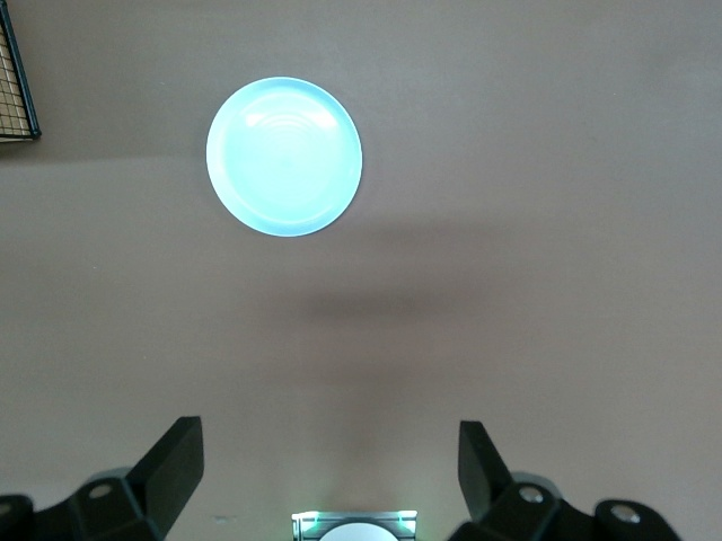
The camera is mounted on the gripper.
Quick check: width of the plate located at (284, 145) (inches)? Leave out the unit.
7.3
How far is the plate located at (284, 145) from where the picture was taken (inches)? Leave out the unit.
20.9
